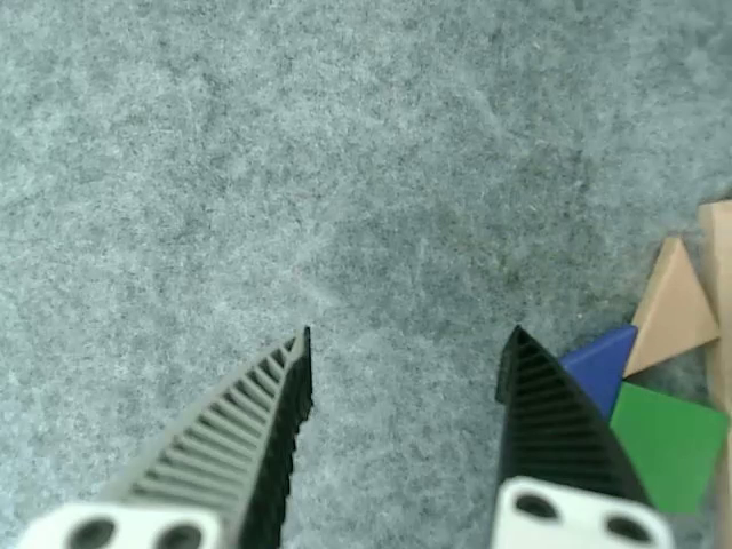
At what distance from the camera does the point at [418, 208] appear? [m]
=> 0.171 m
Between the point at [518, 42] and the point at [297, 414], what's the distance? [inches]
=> 5.5 in
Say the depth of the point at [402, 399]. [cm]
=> 17.2 cm
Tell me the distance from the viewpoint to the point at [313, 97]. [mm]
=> 171 mm
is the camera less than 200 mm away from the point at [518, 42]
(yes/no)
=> yes
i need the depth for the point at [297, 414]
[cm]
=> 11.2 cm
